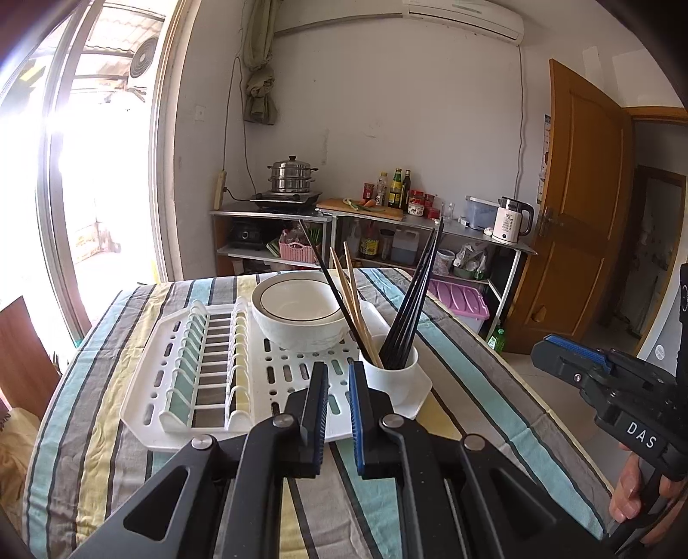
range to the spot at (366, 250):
165.4 centimeters
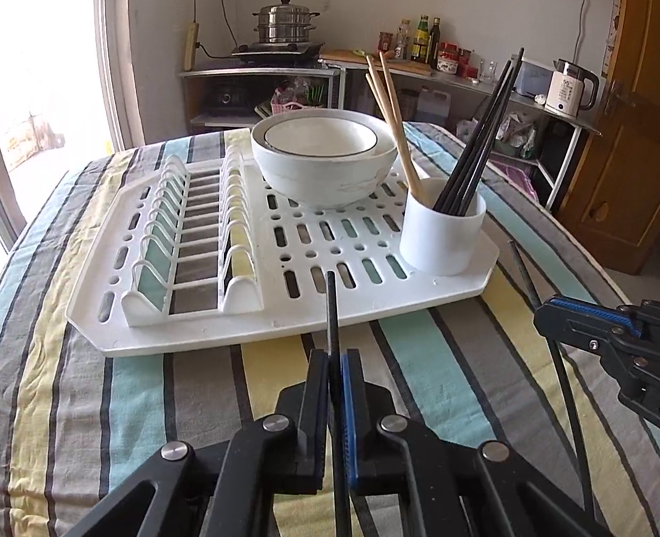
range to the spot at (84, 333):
19.5 centimeters
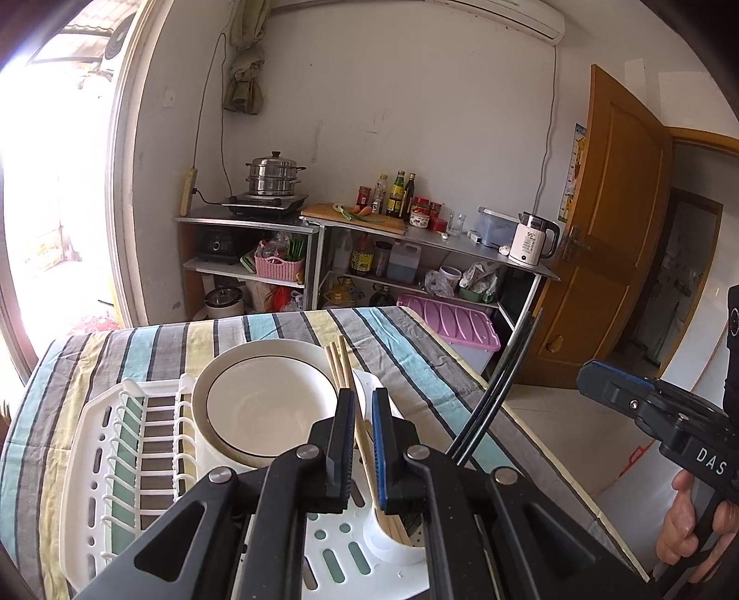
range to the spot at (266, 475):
6.9 centimeters
